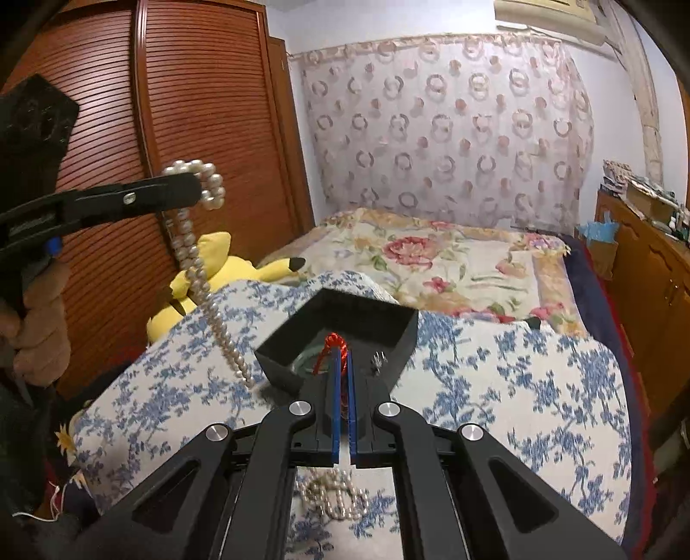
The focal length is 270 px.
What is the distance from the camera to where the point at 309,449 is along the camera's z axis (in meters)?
0.066

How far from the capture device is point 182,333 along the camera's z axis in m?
0.395

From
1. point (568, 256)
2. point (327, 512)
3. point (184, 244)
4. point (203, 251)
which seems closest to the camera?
point (184, 244)

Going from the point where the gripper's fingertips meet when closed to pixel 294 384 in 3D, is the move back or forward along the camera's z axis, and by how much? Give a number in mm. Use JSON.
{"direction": "forward", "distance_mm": 112}

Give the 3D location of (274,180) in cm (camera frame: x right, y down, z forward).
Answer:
(-35.2, -56.0, 123.9)

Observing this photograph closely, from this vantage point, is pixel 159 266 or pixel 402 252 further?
pixel 402 252

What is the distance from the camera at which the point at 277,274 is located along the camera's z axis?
2.641 feet

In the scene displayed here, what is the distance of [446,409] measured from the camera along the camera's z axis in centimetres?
22.7

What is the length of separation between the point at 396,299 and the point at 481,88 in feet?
5.631

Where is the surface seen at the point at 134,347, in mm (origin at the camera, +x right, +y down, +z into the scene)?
(-756, 206, 725)

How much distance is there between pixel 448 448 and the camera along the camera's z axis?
65 mm

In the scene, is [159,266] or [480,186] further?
[480,186]

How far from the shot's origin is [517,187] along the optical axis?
154.4 cm

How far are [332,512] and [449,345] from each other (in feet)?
0.735

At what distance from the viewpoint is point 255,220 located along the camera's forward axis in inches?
46.22

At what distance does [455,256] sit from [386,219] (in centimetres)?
51.0

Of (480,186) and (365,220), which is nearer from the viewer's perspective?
(365,220)

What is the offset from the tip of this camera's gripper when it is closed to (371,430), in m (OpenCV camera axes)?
(0.007, 0.006, -0.057)

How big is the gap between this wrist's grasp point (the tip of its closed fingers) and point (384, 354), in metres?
0.173

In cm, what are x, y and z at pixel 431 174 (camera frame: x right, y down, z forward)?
(67.5, -89.4, 182.0)

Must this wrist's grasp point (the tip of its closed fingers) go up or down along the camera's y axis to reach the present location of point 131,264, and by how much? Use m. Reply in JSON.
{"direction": "up", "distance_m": 0.126}

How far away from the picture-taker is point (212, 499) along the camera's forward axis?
4.3cm

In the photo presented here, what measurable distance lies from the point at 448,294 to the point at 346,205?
1.708 meters

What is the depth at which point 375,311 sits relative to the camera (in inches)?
12.03

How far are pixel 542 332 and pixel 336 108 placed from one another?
2221 mm

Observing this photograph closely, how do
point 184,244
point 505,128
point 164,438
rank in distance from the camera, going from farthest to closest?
point 505,128
point 164,438
point 184,244

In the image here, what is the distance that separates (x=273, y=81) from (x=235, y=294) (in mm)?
1221
